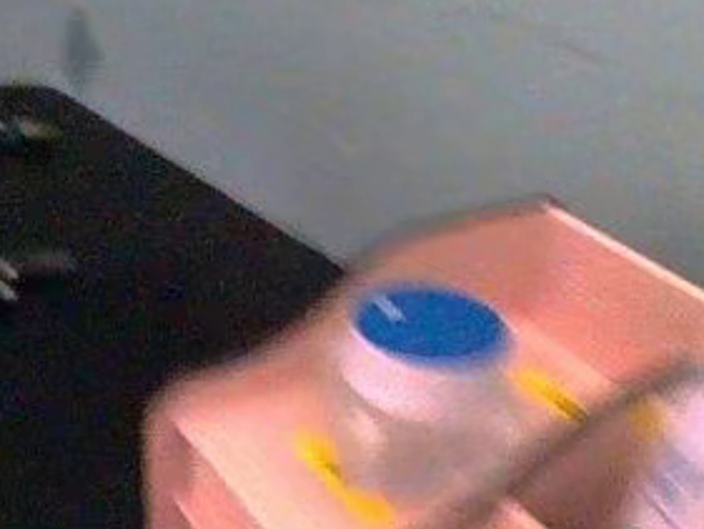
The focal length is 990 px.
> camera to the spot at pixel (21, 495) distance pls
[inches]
16.9 inches.
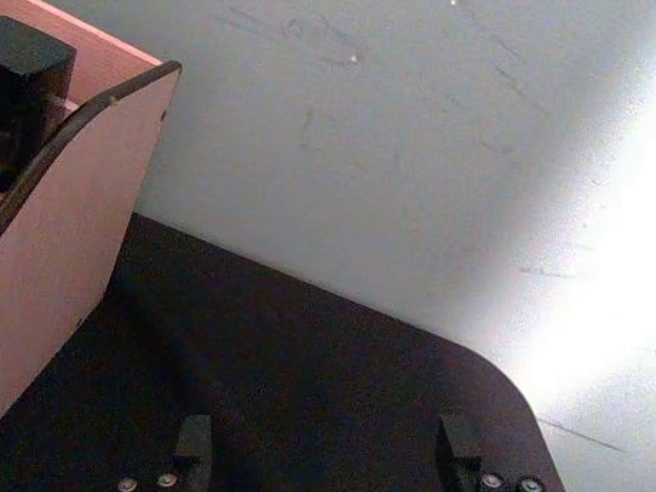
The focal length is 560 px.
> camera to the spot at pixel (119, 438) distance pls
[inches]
9.3 inches.
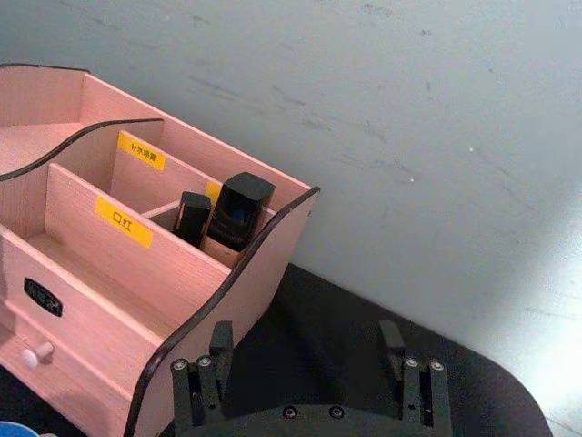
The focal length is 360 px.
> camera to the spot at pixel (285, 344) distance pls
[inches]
12.8 inches.
